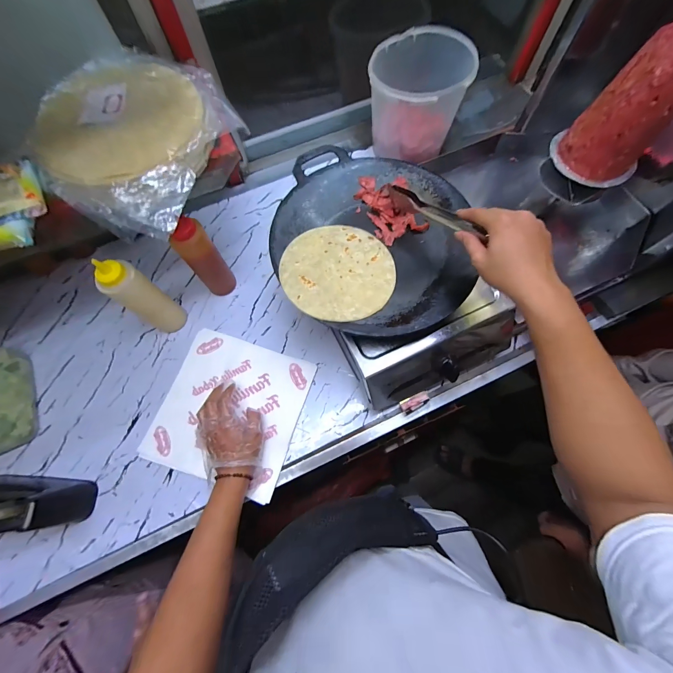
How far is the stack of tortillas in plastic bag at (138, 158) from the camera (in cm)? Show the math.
Opposite edges: (204, 69), (92, 220)
Actual size ≈ 25.6 cm
Size in pixels = √((204 - 92)² + (220 - 69)²) = 188 px
Focal length ≈ 300 px
Depth = focal length × actual size / size in pixels = 300 × 25.6 / 188 = 40.9 cm
